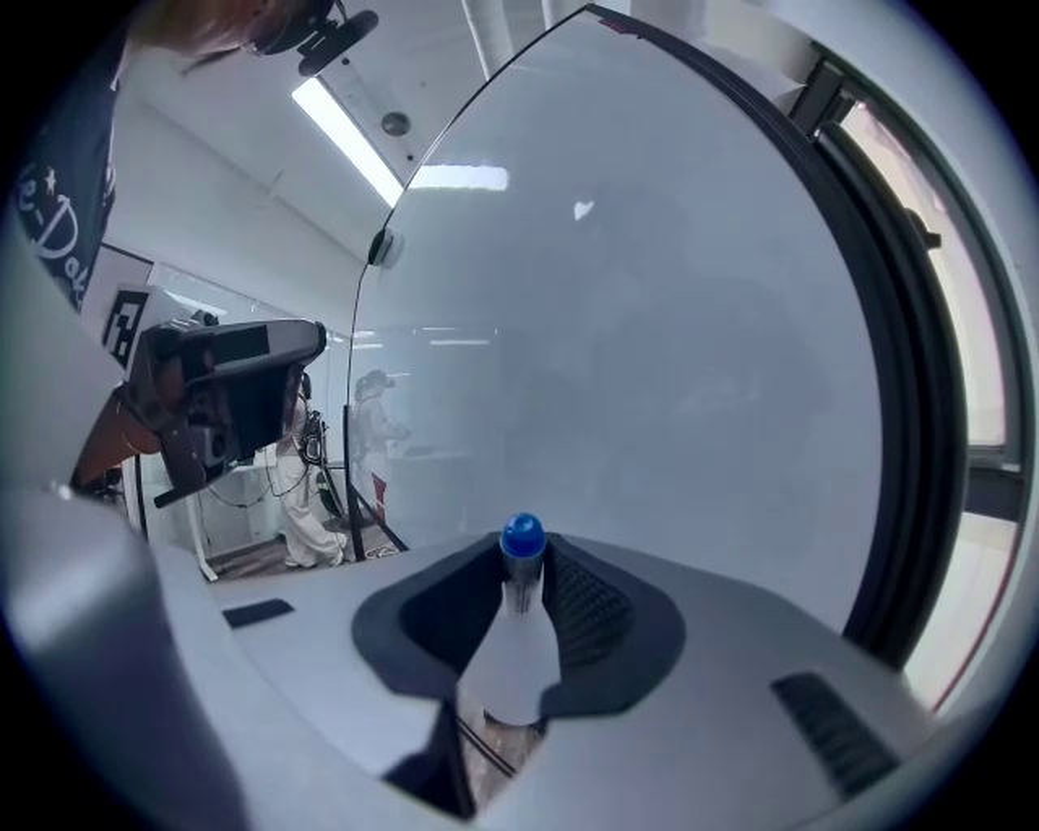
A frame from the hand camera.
Q: How much jaw opening does the blue cap require? In cm, please. Roughly is fine. Just the number.
A: 2
Q: Need depth of the blue cap from the camera. In cm, please. Roughly is fine. Just the number.
A: 9
